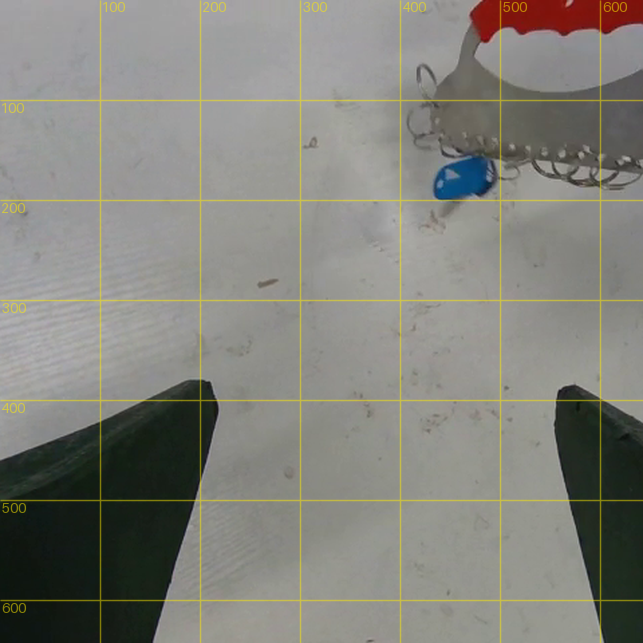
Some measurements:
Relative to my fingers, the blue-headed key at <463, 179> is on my right.
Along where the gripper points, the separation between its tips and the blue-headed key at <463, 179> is 0.235 m.
